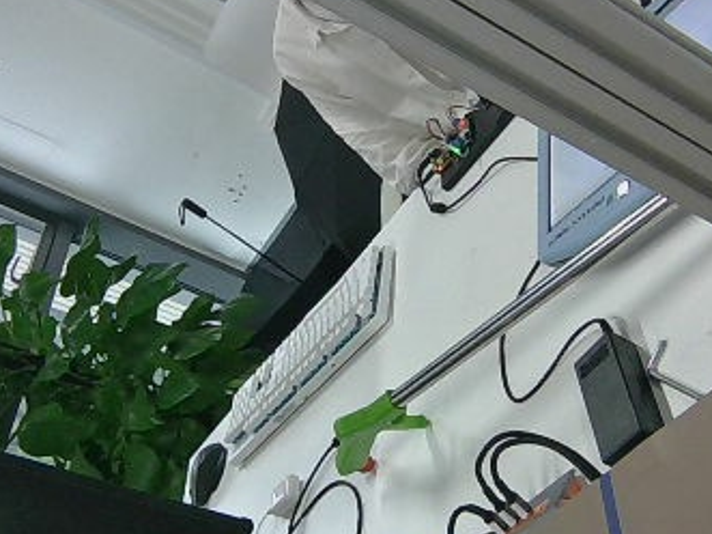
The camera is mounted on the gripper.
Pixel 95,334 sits 295 cm from the camera.
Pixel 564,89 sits 43 cm from the camera.
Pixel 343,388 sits 128 cm from the camera.
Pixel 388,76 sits 151 cm from the camera.
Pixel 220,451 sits 157 cm from the camera.
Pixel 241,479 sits 148 cm from the camera.
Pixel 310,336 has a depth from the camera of 138 cm.
